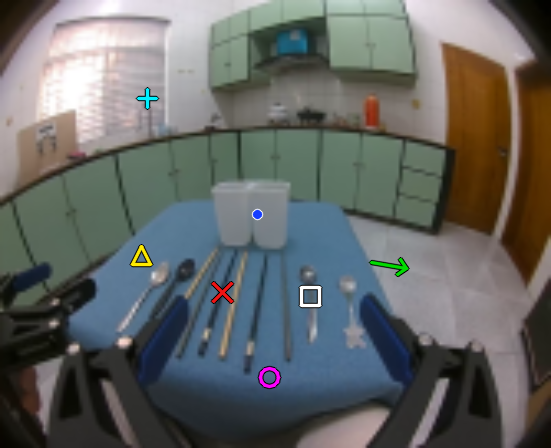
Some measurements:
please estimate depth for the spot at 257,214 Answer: 40.1 centimeters.
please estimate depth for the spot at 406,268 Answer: 113.4 centimeters.
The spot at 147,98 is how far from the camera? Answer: 152.1 centimeters.
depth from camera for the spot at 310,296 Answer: 30.2 centimeters.
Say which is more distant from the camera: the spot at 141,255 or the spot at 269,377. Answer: The spot at 141,255.
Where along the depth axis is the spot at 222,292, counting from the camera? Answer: 30.8 centimeters.
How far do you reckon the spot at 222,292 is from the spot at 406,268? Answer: 123.1 centimeters.
